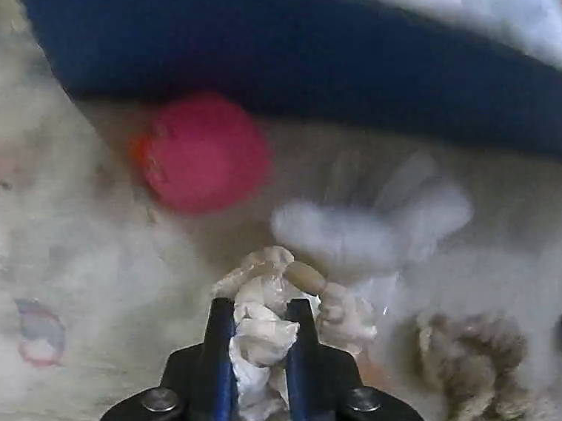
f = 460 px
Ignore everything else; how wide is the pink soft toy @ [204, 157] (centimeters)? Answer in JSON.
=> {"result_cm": 4.4}
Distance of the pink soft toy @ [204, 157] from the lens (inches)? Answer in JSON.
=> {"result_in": 6.0}
